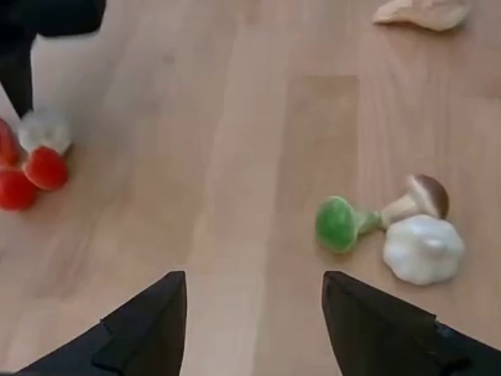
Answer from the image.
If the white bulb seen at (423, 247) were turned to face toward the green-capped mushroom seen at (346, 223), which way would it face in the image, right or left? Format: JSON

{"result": "left"}

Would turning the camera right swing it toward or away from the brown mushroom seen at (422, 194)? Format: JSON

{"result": "toward"}

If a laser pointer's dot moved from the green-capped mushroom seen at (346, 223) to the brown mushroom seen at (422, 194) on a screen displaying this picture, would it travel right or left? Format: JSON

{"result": "right"}

